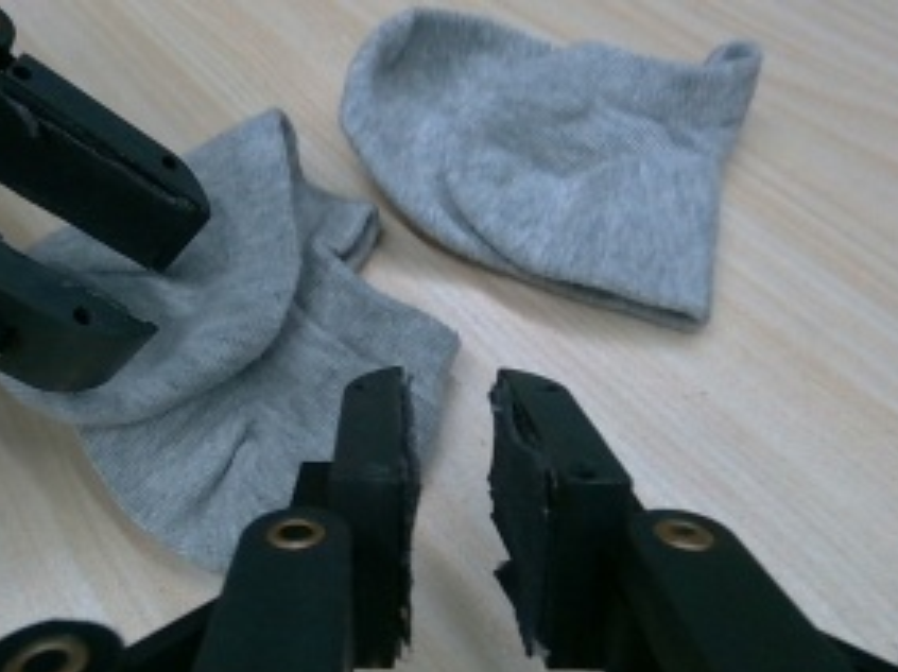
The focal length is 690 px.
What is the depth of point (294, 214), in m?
0.146
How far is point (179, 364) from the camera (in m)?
0.137
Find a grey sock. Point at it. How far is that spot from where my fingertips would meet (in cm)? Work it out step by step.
Where the fingertips would meet: pixel (445, 422), depth ≈ 11.2 cm
Grey sock: pixel (542, 151), depth ≈ 16.7 cm
Ahead = object depth - fingertip depth = 16.7 - 11.2 = 5.5 cm
Right of the fingertips ≈ 2.8 cm
Down from the fingertips ≈ -6.2 cm
Straight-line distance = sqrt(ahead^2 + right^2 + down^2) = sqrt(5.5^2 + 2.8^2 + (-6.2)^2) = 8.7 cm
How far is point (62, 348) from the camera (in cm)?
10.9
